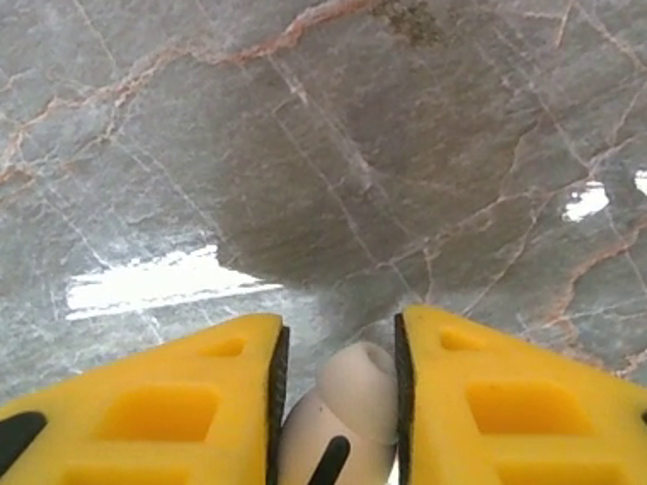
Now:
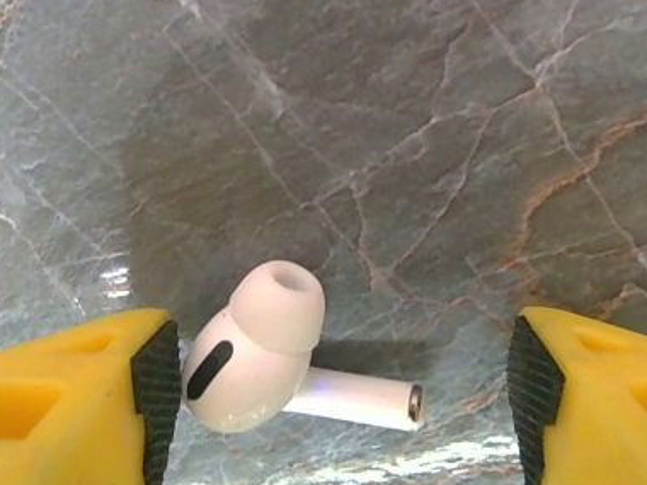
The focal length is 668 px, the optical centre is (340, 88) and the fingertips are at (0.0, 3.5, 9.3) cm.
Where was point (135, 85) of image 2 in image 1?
[241, 156]
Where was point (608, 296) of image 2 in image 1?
[635, 351]
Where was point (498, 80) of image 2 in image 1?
[558, 169]
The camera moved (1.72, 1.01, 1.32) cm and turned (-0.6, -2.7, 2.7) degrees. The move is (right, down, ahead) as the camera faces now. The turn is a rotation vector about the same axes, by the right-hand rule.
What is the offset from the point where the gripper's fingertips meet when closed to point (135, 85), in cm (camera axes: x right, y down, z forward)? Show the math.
Same point in image 1: (241, 156)
Lens distortion: small
Corrected for the turn = (241, 156) rotated by (0.6, 2.7, -2.7) degrees = (276, 152)
Shift in x = 276 - 135 = 141 px
Pixels from centre = 276 - 340 = -64 px
Depth = (focal length * move right - pixels from centre * move ahead) / shift = (668 * 1.72 - (-64) * 1.32) / 141 = (1148.96 - (-84.48)) / 141 = 1233.44 / 141 = 8.7 cm
Right of the camera = (x - centre x) * depth / focal length = (135 - 340) * 8.7 / 668 = -2.7 cm
Down from the camera = (y - centre y) * depth / focal length = (85 - 88) * 8.7 / 668 = 0.0 cm
From the fingertips = (right, down, depth) - fingertips = (-2.7, 0.0, 8.7) - (0.0, 3.5, 9.3) = (-2.7, -3.5, -0.6) cm
Between the fingers? no
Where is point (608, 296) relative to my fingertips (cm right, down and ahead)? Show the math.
Same point in image 1: (635, 351)
Lens distortion: small
Corrected for the turn = (635, 351) rotated by (0.6, 2.7, -2.7) degrees = (684, 334)
Shift in x = 684 - 608 = 76 px
Pixels from centre = 684 - 340 = 344 px
Depth = (focal length * move right - pixels from centre * move ahead) / shift = (668 * 1.72 - 344 * 1.32) / 76 = (1148.96 - 454.08) / 76 = 694.88 / 76 = 9.1 cm
Right of the camera = (x - centre x) * depth / focal length = (608 - 340) * 9.1 / 668 = 3.7 cm
Down from the camera = (y - centre y) * depth / focal length = (296 - 88) * 9.1 / 668 = 2.8 cm
From the fingertips = (right, down, depth) - fingertips = (3.7, 2.8, 9.1) - (0.0, 3.5, 9.3) = (3.7, -0.7, -0.2) cm
Between the fingers? maybe
